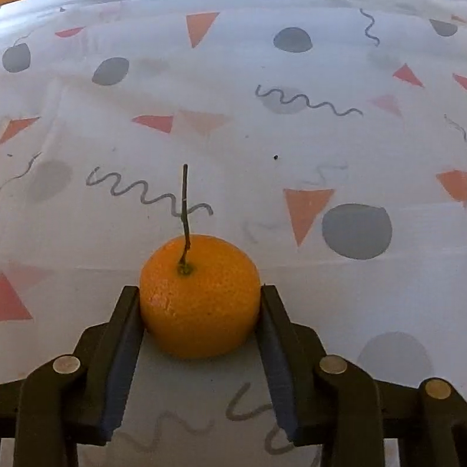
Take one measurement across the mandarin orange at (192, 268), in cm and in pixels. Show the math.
Real span ~ 3.3 cm
Edge pixels: (139, 305), (230, 243)
Span in the image = sqrt((230 - 139)**2 + (305 - 243)**2) = 110 px
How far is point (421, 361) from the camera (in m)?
0.100
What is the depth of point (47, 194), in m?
0.174
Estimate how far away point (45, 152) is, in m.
0.198
